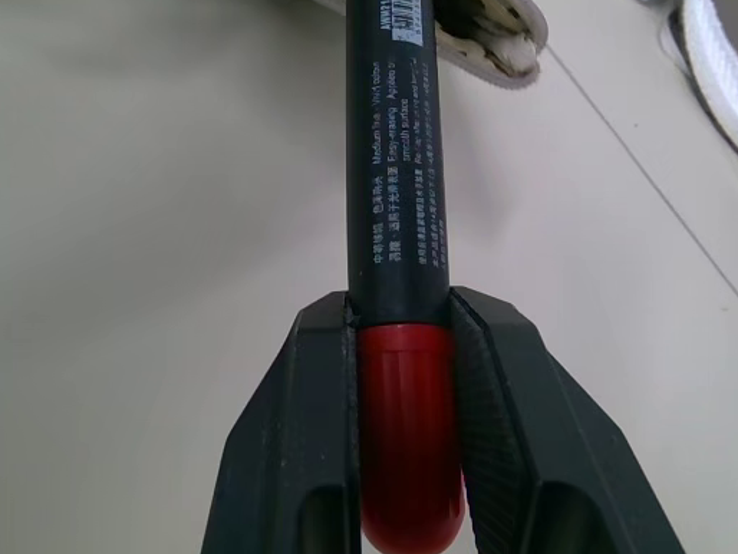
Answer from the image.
Say which is nearer to the lens: the spot at pixel [109, 20] or the glossy black red marker at pixel [395, 128].
Answer: the glossy black red marker at pixel [395, 128]
Say which is nearer to the lens: the spot at pixel [458, 454] or the spot at pixel [543, 449].
Answer: the spot at pixel [543, 449]
Say which is nearer to the lens: the spot at pixel [508, 375] or the spot at pixel [378, 118].
Answer: the spot at pixel [508, 375]
Estimate the true distance between the glossy black red marker at pixel [395, 128] and the spot at pixel [458, 454]. Measure in millimetres.
Answer: 52mm
Work out how far the spot at pixel [396, 386] is from the camera's viewpoint. Measure in millimetres.
Answer: 82mm
Tell me how far into the scene the spot at pixel [316, 336] sits, measured from the camera. Measure in millimetres.
Answer: 77mm
